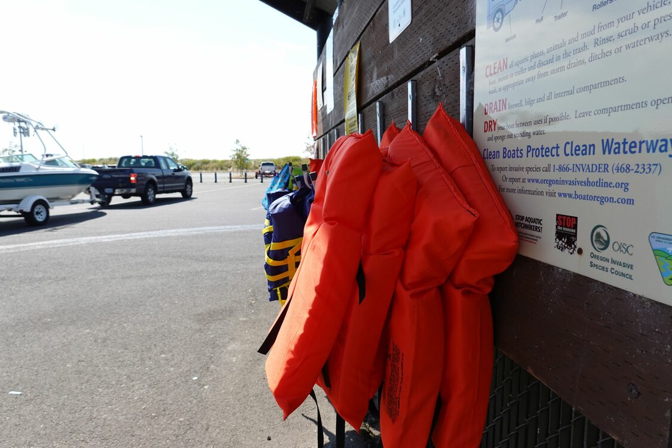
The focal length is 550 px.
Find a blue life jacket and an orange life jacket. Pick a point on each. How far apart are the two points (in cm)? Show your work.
Blue life jacket: pixel (284, 238), depth ≈ 188.5 cm
Orange life jacket: pixel (324, 270), depth ≈ 120.5 cm
Gap in the image plane ≈ 16.0 cm
Depth gap = 188.5 − 120.5 = 68.0 cm
Distance = √(gap in the image plane² + depth gap²) = √(16.0² + 68.0²) = 69.9 cm
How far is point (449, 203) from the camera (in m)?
1.141
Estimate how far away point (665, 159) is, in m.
0.906
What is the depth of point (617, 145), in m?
0.963
